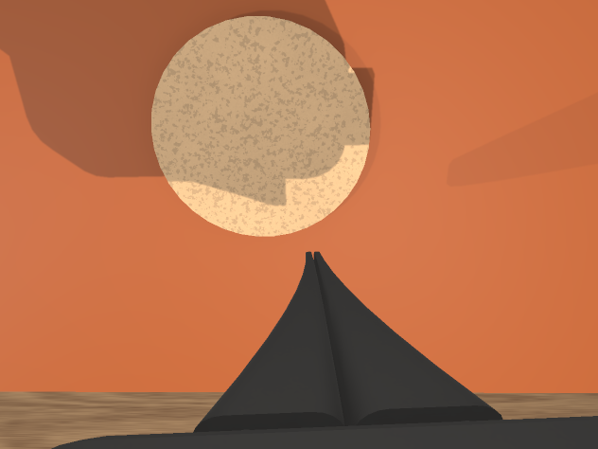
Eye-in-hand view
Relative to the camera, is the coaster @ (260, 126) farther off than the point at (136, 401)? Yes or no?
No

how much further back is the point at (114, 432) compared to the point at (134, 328)
Report lengths in centimeters. Just the number.
36.8

At what distance from the camera does the point at (479, 336) appear? Report lengths in centimeters. Just the number.
23.4

